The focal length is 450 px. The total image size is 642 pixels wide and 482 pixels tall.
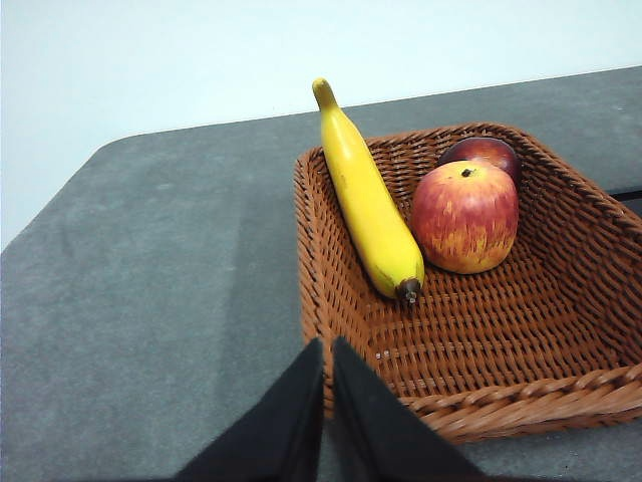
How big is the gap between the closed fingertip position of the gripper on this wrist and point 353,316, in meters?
0.145

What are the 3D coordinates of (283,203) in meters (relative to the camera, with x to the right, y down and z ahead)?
(-0.046, -0.039, 0.459)

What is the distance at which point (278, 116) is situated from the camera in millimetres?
713

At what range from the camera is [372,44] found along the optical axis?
67.2 cm

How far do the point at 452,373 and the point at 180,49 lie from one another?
59.9 cm

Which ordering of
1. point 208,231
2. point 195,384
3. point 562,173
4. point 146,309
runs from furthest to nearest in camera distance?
point 208,231
point 146,309
point 562,173
point 195,384

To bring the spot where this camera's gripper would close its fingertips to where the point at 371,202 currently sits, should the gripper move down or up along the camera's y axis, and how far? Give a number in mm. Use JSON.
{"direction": "up", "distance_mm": 58}

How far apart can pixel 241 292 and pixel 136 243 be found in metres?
0.141

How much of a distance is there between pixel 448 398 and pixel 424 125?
488 mm

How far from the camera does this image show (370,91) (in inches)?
27.88

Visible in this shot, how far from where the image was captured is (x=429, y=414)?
175 mm

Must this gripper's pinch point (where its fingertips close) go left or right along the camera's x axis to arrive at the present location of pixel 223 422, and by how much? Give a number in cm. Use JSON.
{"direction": "left", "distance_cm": 5.8}

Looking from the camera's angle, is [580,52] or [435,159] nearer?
[435,159]

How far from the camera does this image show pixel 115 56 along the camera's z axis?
64.9 centimetres

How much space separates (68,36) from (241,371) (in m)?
0.590

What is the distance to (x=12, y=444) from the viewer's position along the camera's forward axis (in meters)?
0.250

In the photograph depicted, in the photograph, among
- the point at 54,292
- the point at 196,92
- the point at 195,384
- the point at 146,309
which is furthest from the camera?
the point at 196,92

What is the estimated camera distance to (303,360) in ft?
0.346

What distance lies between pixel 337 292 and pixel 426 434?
0.181 metres

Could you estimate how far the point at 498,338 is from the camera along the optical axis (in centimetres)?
26.6

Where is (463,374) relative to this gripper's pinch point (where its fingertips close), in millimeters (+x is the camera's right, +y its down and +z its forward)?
(73, 42, 125)

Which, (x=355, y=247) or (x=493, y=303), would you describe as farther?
(x=355, y=247)

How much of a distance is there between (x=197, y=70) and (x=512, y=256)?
0.536 meters

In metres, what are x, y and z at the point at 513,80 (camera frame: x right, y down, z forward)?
(0.292, -0.254, 0.724)

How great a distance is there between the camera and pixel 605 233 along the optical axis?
271 mm

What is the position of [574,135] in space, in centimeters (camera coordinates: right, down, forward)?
(28.0, -12.1, 52.2)

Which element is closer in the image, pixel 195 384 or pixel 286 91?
pixel 195 384
